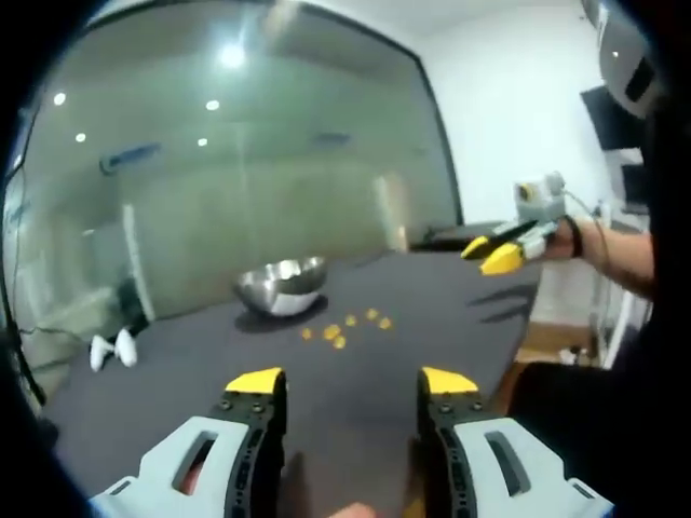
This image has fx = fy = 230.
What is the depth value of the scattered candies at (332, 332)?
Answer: 33.5 centimeters.
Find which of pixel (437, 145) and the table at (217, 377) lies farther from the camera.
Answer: Pixel (437, 145).
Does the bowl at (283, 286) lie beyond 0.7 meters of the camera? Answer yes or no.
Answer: No.
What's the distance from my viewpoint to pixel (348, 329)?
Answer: 33.6 centimeters.
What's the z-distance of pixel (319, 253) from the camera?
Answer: 87.7 centimeters.
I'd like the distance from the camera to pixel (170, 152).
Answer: 49.2 centimeters.
